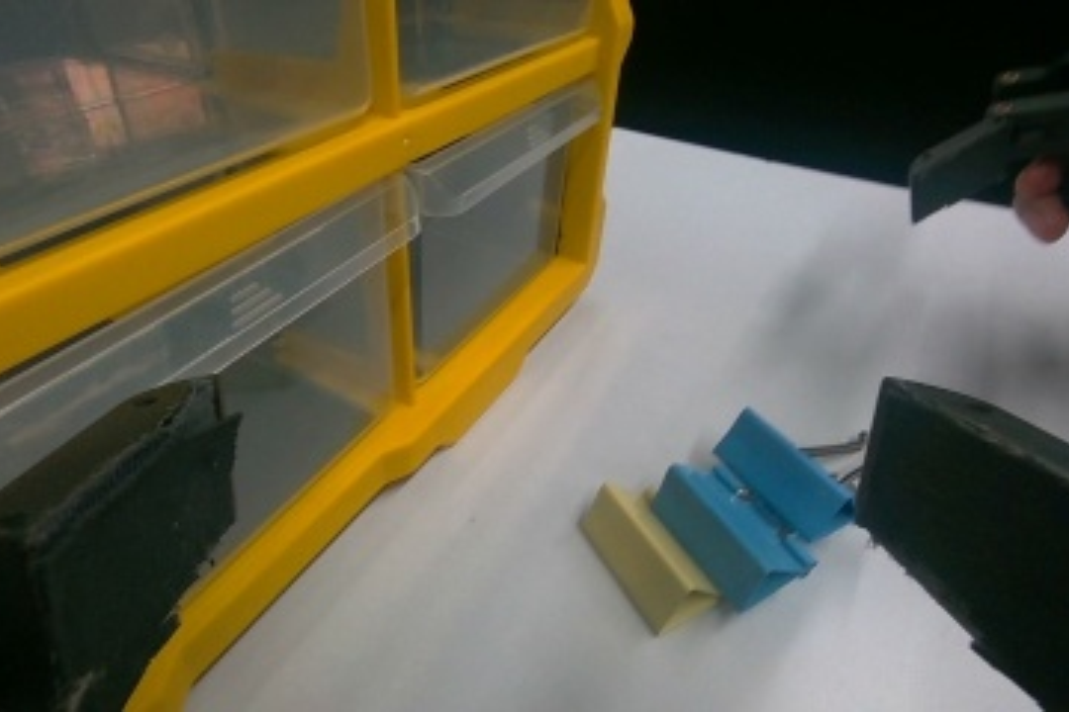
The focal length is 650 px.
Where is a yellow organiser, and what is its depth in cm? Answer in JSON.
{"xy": [239, 191], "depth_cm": 12.6}
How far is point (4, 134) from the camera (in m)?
0.09
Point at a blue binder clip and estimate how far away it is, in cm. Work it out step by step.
Location: (743, 511)
Opposite edges: (692, 559), (811, 460)
Size in pixels = √((811 - 692)² + (559 - 460)²) = 155 px
Actual size ≈ 4.7 cm
Depth = focal length · actual size / size in pixels = 650 · 4.7 / 155 = 19.7 cm
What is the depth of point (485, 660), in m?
0.18
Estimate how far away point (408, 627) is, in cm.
18.3
